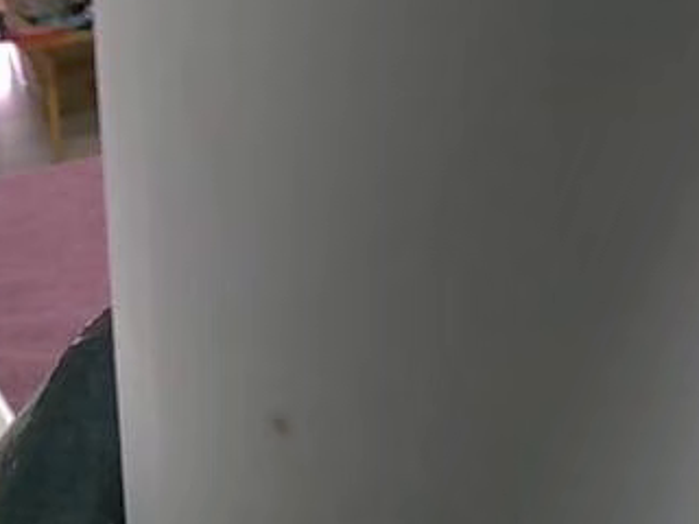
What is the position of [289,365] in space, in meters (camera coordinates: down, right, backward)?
(0.007, -0.004, -0.057)

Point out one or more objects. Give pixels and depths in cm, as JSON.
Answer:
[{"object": "leg", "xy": [435, 158], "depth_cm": 5.0}]

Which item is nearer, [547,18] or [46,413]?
[547,18]

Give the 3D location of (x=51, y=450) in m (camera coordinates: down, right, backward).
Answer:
(0.014, -0.022, -0.063)

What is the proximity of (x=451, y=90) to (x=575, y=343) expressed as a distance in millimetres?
17

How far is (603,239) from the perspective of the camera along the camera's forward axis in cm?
5.2

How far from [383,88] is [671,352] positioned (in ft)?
0.079

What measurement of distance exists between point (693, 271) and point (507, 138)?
0.046 feet

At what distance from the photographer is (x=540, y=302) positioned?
54 millimetres

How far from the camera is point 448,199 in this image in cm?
5.1

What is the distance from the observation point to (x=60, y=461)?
2.45 inches

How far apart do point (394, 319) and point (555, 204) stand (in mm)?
12

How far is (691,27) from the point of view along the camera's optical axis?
48 millimetres

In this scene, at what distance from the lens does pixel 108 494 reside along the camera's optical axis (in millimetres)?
60

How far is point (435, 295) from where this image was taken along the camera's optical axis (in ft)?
0.177

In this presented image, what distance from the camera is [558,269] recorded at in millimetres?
53
